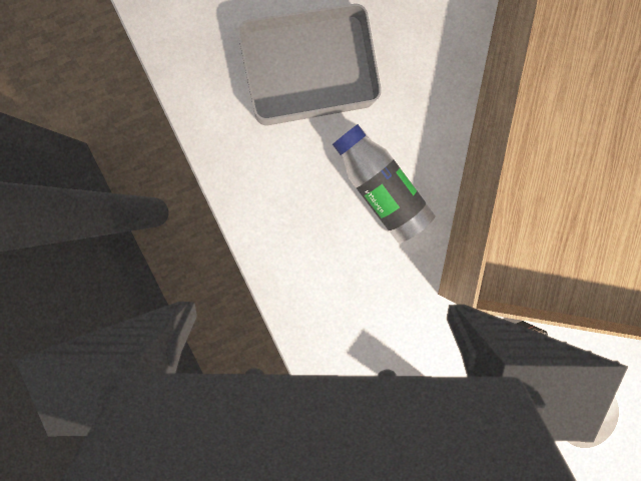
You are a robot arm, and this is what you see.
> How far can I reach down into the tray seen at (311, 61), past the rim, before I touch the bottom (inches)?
0.9 inches
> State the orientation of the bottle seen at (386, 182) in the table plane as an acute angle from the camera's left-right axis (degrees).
52 deg
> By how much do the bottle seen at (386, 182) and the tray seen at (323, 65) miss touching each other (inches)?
0.7 inches
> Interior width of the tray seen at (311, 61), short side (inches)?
3.3 inches
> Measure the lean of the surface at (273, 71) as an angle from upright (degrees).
90 deg
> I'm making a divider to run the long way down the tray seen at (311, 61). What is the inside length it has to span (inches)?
4.5 inches
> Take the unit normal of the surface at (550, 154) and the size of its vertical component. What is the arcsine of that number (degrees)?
90 deg
